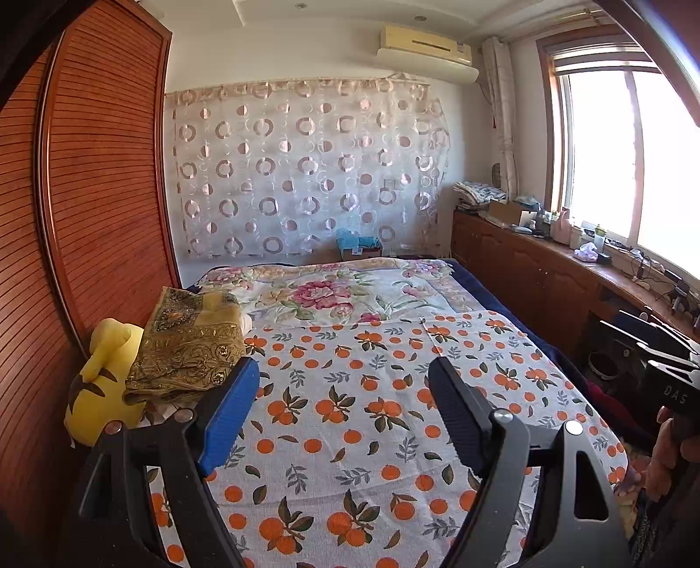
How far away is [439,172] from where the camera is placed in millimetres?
1830

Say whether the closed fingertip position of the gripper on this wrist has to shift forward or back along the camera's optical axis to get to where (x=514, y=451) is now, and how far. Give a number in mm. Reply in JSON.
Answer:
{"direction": "back", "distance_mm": 78}

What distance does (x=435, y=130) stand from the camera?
168.8 cm

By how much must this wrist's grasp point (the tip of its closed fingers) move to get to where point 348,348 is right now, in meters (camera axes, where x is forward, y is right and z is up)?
(0.284, 0.010, -0.048)

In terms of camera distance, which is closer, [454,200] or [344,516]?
[344,516]

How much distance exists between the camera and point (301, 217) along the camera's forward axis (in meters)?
1.872

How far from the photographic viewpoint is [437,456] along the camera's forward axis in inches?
9.20

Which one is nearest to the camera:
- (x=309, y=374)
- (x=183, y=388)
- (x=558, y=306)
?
(x=183, y=388)

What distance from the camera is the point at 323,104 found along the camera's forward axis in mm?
1529

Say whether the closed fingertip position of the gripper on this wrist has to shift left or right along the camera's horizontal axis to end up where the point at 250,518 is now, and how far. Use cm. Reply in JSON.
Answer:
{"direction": "left", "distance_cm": 8.2}

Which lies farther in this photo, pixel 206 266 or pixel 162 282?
pixel 206 266

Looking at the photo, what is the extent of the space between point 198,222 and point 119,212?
3.994 ft

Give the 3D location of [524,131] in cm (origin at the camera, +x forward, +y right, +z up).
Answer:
(137.6, 133.2, 119.7)

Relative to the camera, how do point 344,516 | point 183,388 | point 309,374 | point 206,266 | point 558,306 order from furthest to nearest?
point 206,266
point 558,306
point 309,374
point 183,388
point 344,516

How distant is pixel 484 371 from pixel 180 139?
7.025 feet

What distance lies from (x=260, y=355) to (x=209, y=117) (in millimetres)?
1869

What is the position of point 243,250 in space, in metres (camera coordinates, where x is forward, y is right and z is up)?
(1.902, -0.737, 0.327)

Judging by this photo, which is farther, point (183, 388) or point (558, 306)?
point (558, 306)

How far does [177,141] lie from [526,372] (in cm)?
221.1

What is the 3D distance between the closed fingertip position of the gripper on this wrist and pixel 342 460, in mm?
171

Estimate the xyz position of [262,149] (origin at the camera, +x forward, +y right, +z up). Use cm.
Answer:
(161.0, -55.2, 99.4)

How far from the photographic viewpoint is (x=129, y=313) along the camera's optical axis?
0.686m

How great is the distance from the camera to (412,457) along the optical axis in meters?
0.237

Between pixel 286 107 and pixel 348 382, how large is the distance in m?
1.852

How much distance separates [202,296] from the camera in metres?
0.421

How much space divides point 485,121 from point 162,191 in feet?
7.663

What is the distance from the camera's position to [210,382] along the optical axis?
0.883 ft
